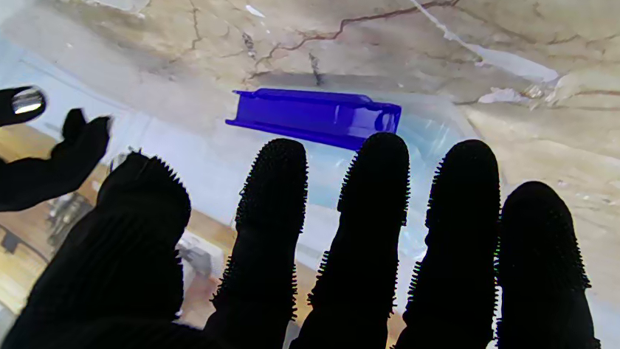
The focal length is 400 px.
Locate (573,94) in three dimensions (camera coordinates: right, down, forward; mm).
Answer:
(109, -33, 162)

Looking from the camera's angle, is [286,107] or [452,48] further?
[286,107]

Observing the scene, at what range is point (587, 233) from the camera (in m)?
0.282

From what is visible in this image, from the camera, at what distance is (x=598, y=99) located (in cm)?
15.8

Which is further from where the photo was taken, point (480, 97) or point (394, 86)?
point (394, 86)

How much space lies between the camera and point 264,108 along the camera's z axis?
0.930 feet

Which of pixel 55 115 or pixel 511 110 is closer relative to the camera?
pixel 511 110

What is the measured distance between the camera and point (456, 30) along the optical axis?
0.164 meters

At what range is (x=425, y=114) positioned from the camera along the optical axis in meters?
0.241

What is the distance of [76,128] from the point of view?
0.330 meters

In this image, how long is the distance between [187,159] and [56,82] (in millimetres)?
413

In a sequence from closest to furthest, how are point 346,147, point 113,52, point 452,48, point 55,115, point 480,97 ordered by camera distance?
point 452,48
point 480,97
point 346,147
point 113,52
point 55,115

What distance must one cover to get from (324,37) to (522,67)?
103 mm

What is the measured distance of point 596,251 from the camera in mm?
306

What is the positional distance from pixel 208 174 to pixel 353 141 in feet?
1.898

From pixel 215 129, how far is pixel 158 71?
0.178 m

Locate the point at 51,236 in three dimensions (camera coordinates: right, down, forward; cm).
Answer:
(-51.2, 12.3, 81.0)

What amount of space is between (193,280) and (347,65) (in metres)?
0.558

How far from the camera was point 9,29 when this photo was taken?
0.718 meters

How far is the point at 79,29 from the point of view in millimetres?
489

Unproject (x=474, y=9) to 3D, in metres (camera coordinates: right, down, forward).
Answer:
(0.062, -0.062, 0.150)

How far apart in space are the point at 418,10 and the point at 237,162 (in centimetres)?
60.3

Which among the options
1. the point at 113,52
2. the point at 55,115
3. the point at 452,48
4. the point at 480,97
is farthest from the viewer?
the point at 55,115
